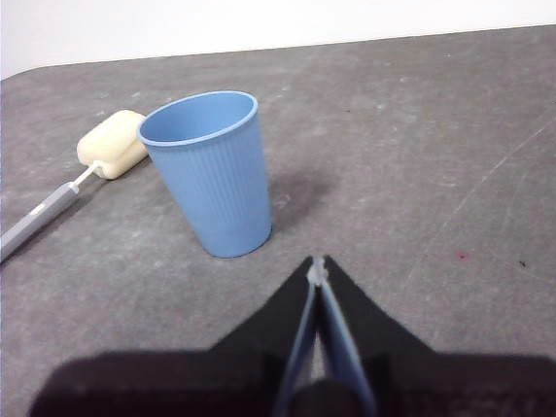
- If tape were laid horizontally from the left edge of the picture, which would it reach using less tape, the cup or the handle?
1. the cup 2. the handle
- 2. the handle
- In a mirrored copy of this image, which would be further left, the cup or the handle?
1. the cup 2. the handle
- 1. the cup
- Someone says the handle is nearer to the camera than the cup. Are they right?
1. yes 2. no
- 2. no
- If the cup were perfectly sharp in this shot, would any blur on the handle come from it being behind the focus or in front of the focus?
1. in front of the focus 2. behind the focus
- 2. behind the focus
